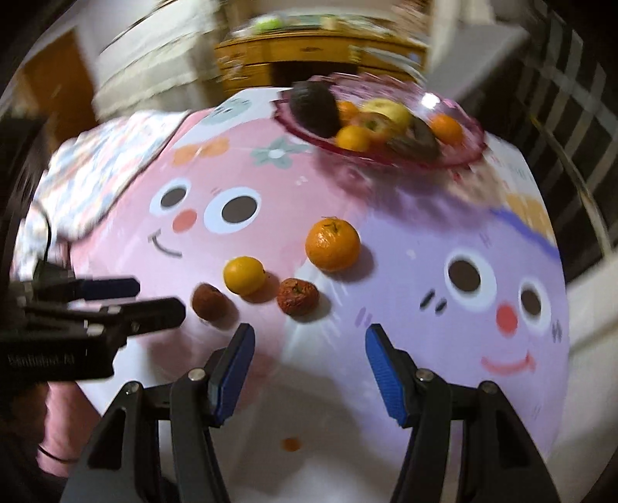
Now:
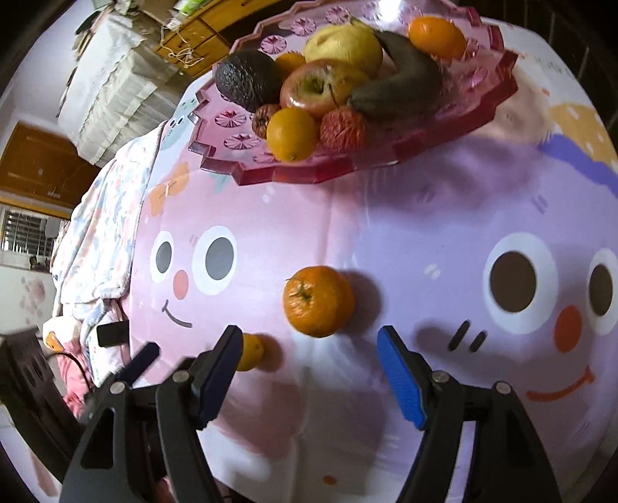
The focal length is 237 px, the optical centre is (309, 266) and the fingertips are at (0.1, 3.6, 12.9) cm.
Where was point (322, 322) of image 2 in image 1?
[343, 247]
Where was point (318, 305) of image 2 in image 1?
[342, 236]
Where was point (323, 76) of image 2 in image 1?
[378, 122]
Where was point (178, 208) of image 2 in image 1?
[207, 166]
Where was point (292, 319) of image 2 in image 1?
[313, 247]
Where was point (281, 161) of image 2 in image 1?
[346, 149]
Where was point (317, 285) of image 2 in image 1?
[343, 225]
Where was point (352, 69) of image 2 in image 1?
[396, 126]
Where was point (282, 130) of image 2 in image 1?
[353, 135]
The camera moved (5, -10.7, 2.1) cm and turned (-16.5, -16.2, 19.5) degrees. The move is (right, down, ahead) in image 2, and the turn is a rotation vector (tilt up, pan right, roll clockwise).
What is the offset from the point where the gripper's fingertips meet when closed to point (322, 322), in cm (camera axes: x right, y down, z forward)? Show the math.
In image 1: (343, 247)
Lens distortion: small
Without the rotation = (343, 247) rotated by (16.5, 16.2, -19.5) degrees = (398, 146)
Disparity in y = 146 − 322 = -176 px
Pixels from centre = 146 − 266 = -120 px
Depth = (focal length × move down − pixels from centre × move ahead) ÷ disparity = (237 × (-10.7) − (-120) × 2.1) ÷ (-176) = (-2535.9 − (-252)) ÷ (-176) = -2283.9 ÷ (-176) = 13.0 cm
Right of the camera = (x − centre x) × depth ÷ focal length = (322 − 309) × 13.0 ÷ 237 = 0.7 cm
Down from the camera = (y − centre y) × depth ÷ focal length = (322 − 266) × 13.0 ÷ 237 = 3.1 cm
Offset = (right, down, depth) − fingertips = (0.7, 3.1, 13.0) − (0.1, 3.6, 12.9) = (0.6, -0.5, 0.1) cm
Between the fingers? yes
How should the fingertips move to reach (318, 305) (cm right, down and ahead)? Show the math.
In image 1: (342, 236)
Lens distortion: small
Without the rotation = (342, 236) rotated by (16.5, 16.2, -19.5) degrees = (393, 133)
Disparity in y = 133 − 305 = -172 px
Pixels from centre = 133 − 266 = -133 px
Depth = (focal length × move down − pixels from centre × move ahead) ÷ disparity = (237 × (-10.7) − (-133) × 2.1) ÷ (-172) = (-2535.9 − (-279.3)) ÷ (-172) = -2256.6 ÷ (-172) = 13.1 cm
Right of the camera = (x − centre x) × depth ÷ focal length = (318 − 309) × 13.1 ÷ 237 = 0.5 cm
Down from the camera = (y − centre y) × depth ÷ focal length = (305 − 266) × 13.1 ÷ 237 = 2.2 cm
Offset = (right, down, depth) − fingertips = (0.5, 2.2, 13.1) − (0.1, 3.6, 12.9) = (0.4, -1.4, 0.2) cm
Between the fingers? maybe
